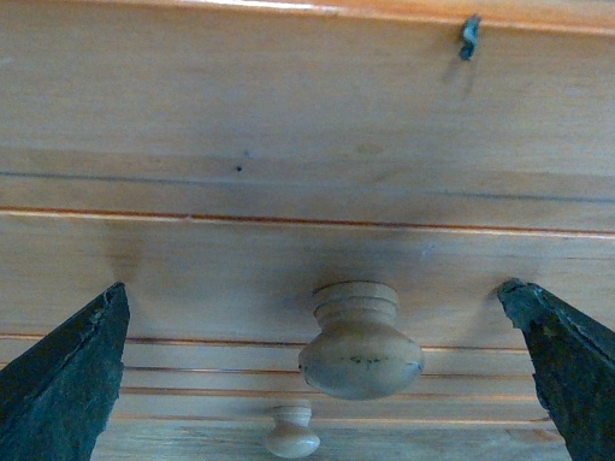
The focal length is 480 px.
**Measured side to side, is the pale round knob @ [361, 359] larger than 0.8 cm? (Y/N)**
Y

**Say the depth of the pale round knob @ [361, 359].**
90 mm

